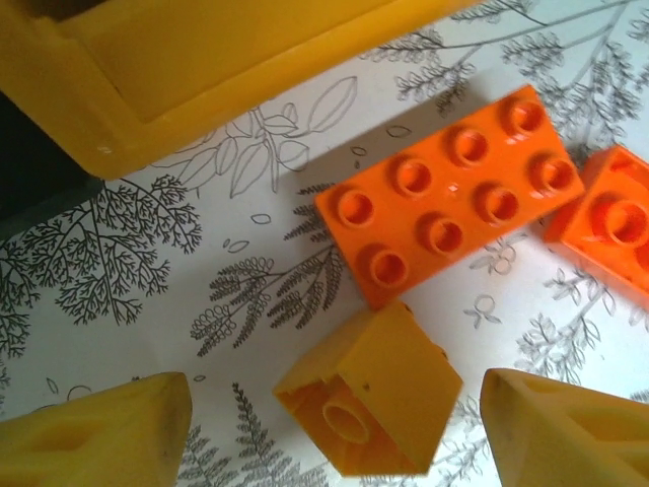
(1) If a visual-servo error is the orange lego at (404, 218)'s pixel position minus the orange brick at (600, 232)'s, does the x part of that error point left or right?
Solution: left
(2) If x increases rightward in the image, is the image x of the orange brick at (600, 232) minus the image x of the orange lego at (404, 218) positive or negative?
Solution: positive
